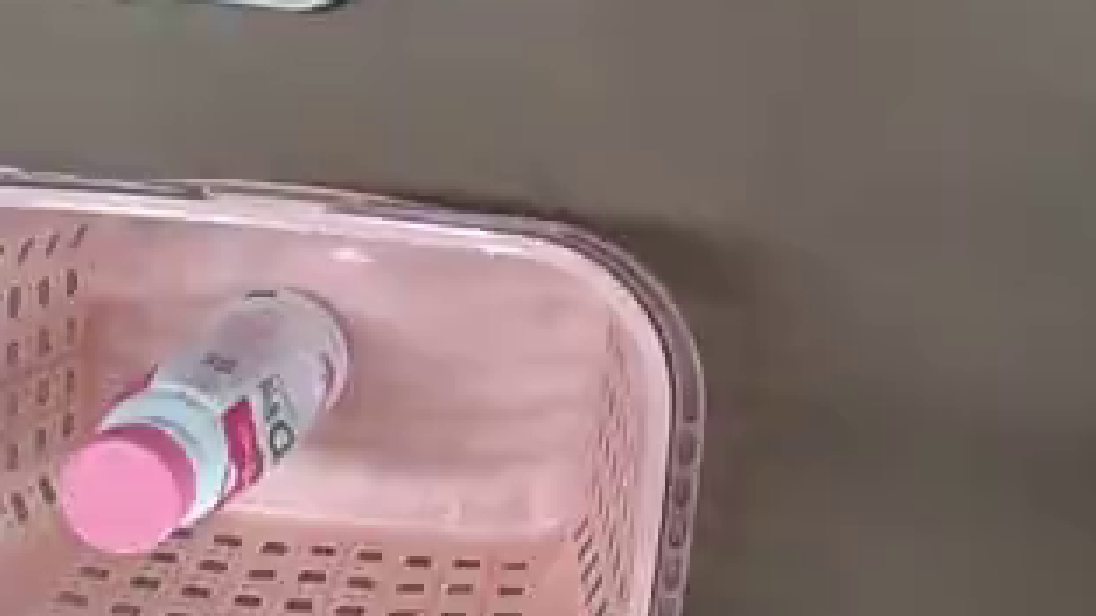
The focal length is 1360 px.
Should a claim that the pink cap @ column 131, row 481 takes up less space than the pale pink perforated basket @ column 449, row 586 be corrected?
Answer:
No
Should the robot plan a narrower path for the pale pink perforated basket @ column 449, row 586 than for the pink cap @ column 131, row 481?
Answer:
No
